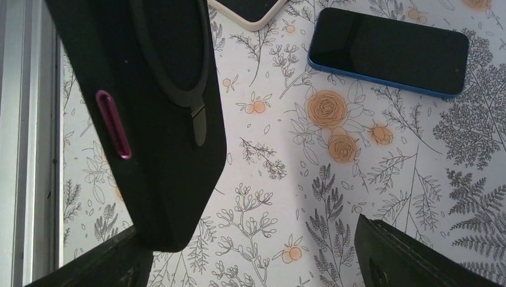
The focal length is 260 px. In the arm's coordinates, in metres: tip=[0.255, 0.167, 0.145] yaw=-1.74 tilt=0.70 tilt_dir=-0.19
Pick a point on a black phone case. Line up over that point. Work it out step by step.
Black phone case: pixel (138, 43)
Going straight down, the gripper lands at: (259, 223)
Gap right in the picture ≈ -0.031 m
Gap up in the picture ≈ 0.051 m
Picture right, in the arm's axes = (cos(yaw), sin(yaw)) = (cos(-1.74), sin(-1.74)) = (-0.168, -0.986)
Picture up, in the arm's axes = (-sin(yaw), cos(yaw)) = (0.986, -0.168)
Move = gap right * picture right + gap up * picture up = -0.031 * (-0.168, -0.986) + 0.051 * (0.986, -0.168) = (0.055, 0.022) m
Goal = tip + move = (0.255, 0.167) + (0.055, 0.022) = (0.310, 0.189) m
Distance to move = sqrt(0.055^2 + 0.022^2) = 0.059 m
Lined up already (within 0.02 m)? 0.059 >= 0.02, so no
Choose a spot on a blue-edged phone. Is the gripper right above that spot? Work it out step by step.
Blue-edged phone: pixel (397, 54)
Going straight down, the gripper lands at: (259, 223)
Gap right in the picture ≈ 0.136 m
Gap up in the picture ≈ 0.159 m
Picture right, in the arm's axes = (cos(yaw), sin(yaw)) = (cos(-1.74), sin(-1.74)) = (-0.168, -0.986)
Picture up, in the arm's axes = (-sin(yaw), cos(yaw)) = (0.986, -0.168)
Move = gap right * picture right + gap up * picture up = 0.136 * (-0.168, -0.986) + 0.159 * (0.986, -0.168) = (0.134, -0.161) m
Goal = tip + move = (0.255, 0.167) + (0.134, -0.161) = (0.389, 0.006) m
Distance to move = sqrt(0.134^2 + (-0.161)^2) = 0.209 m
Lined up (within 0.02 m)? 0.209 >= 0.02, so no
